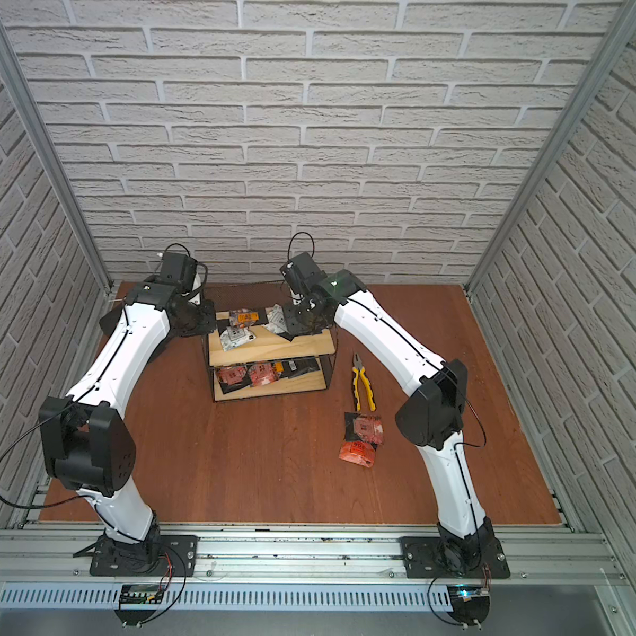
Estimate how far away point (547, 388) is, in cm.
93.4
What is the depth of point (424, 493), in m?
0.839
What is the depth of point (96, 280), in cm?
121.1
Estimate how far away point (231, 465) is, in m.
0.874
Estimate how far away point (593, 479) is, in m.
0.804
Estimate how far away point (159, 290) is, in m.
0.606
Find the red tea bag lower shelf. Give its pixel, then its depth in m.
(228, 374), 0.994 m
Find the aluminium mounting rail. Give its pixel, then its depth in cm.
(563, 558), 77.3 cm
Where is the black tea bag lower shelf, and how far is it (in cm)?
(292, 367), 101.0 cm
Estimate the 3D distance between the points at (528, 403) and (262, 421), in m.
0.699
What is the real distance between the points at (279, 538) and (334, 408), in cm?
32.2
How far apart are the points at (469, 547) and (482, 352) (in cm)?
58.6
